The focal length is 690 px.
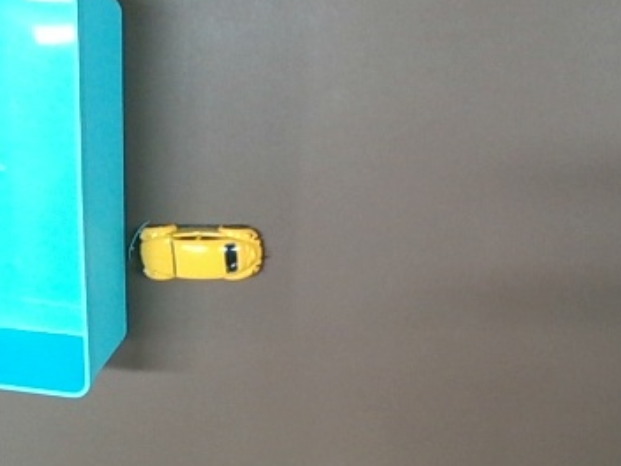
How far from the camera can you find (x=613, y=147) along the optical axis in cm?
55.9

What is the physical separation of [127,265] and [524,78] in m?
0.386

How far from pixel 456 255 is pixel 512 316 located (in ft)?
0.257

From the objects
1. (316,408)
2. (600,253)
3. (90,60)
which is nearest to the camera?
(90,60)

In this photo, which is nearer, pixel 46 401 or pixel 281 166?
pixel 281 166

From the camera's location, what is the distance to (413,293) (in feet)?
2.009

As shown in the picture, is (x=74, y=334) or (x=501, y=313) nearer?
(x=501, y=313)

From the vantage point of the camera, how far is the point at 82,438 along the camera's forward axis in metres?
0.693

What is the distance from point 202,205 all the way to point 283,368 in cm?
16.8

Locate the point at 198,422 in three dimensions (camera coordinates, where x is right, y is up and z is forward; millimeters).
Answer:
(-109, -186, 671)

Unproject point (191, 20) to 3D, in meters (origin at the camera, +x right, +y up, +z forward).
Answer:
(-0.095, 0.172, 0.587)

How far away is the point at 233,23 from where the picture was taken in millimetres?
582

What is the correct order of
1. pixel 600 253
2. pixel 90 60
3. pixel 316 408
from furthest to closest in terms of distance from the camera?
pixel 316 408
pixel 600 253
pixel 90 60

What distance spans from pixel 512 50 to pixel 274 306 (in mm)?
303

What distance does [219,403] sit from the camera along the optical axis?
0.664 meters

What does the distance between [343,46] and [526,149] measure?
174mm

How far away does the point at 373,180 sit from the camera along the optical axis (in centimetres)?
59.5

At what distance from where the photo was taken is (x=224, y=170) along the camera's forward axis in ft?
2.006

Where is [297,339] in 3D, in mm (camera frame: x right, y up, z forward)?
(-11, -100, 638)

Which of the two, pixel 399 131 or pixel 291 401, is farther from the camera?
pixel 291 401

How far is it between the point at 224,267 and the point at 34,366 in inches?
7.41

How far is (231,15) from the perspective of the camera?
1.905 ft

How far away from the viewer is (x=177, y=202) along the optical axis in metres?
0.625
